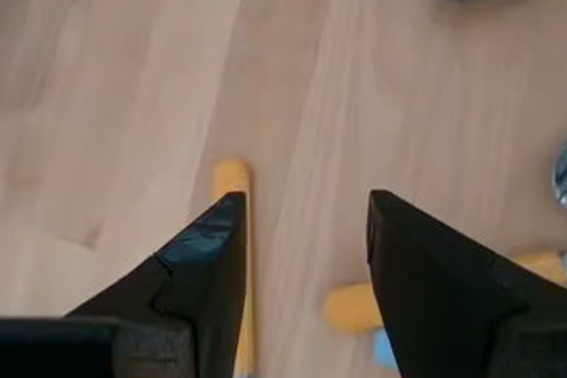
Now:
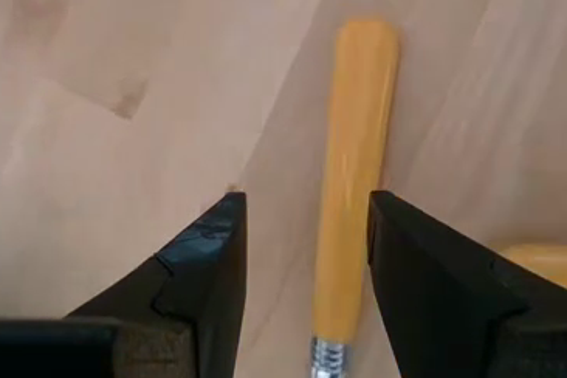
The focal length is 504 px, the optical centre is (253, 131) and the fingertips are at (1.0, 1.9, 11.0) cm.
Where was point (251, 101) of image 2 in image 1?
[169, 223]
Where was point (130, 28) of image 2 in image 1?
[86, 186]
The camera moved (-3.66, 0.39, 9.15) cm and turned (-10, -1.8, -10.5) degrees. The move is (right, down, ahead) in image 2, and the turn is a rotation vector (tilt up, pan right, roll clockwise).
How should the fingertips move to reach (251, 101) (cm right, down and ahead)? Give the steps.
Match in image 1: (169, 223)
Lens distortion: small
Without the rotation = (169, 223) rotated by (10, 1.8, 10.5) degrees = (179, 119)
Shift in x = 179 - 251 = -72 px
Pixels from centre = 179 - 253 = -74 px
Depth = (focal length × move right - pixels from centre × move ahead) / shift = (504 × (-3.66) - (-74) × 9.15) / (-72) = (-1844.64 - (-677.1)) / (-72) = -1167.54 / (-72) = 16.2 cm
Right of the camera = (x - centre x) × depth / focal length = (251 - 253) × 16.2 / 504 = -0.1 cm
Down from the camera = (y - centre y) × depth / focal length = (101 - 131) × 16.2 / 504 = -1.0 cm
Offset = (right, down, depth) - fingertips = (-0.1, -1.0, 16.2) - (1.0, 1.9, 11.0) = (-1.1, -2.9, 5.2) cm
Would closing now pinch that exact spot? no
